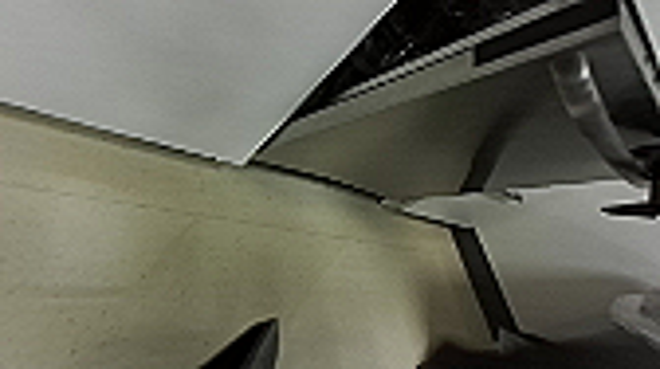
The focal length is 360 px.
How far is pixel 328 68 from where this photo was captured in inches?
25.79

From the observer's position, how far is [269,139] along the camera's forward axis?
84.0 centimetres

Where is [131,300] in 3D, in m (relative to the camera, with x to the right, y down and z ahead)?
(-0.379, 0.221, 0.683)

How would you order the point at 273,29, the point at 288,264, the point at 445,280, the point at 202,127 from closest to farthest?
the point at 273,29
the point at 202,127
the point at 288,264
the point at 445,280

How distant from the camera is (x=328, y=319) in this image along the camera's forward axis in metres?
0.940

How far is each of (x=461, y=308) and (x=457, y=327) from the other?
0.108 m

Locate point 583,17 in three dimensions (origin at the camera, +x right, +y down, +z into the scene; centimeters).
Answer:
(24.3, -16.1, 34.1)

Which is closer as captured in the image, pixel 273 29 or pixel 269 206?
pixel 273 29

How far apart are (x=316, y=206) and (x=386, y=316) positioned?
400 mm

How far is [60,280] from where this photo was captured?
0.635 metres

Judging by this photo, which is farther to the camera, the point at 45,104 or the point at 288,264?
the point at 288,264

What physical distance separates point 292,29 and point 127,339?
62.4 cm

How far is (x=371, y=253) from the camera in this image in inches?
47.09

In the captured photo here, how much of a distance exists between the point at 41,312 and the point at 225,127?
1.493 feet

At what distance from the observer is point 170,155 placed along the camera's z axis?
0.876 meters

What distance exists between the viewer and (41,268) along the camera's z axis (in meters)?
0.625

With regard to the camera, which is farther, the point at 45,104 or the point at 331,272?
the point at 331,272

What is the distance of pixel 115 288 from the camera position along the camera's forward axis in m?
0.677

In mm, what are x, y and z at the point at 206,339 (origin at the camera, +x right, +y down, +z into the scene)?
(-251, 315, 727)

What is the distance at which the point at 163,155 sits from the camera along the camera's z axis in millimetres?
863

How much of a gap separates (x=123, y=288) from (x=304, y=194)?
22.43 inches

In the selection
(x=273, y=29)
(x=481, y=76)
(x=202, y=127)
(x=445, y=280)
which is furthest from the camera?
(x=445, y=280)

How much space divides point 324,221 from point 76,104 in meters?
0.700
